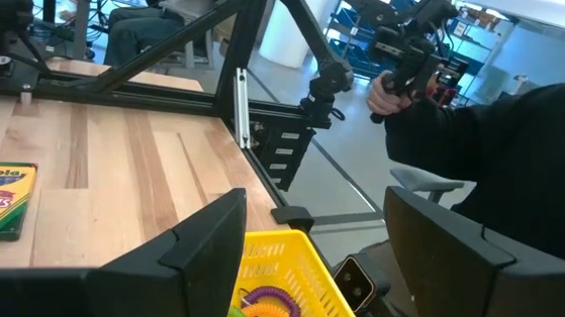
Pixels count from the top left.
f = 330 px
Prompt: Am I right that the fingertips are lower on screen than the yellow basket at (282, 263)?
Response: No.

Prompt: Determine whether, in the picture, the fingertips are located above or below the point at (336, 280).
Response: Above.

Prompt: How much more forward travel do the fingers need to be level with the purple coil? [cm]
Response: Approx. 15.4 cm.

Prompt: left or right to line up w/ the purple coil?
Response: Left.

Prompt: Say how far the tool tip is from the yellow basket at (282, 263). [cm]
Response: Approx. 26.0 cm.

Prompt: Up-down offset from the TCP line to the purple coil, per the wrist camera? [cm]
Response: Down by 19.0 cm.

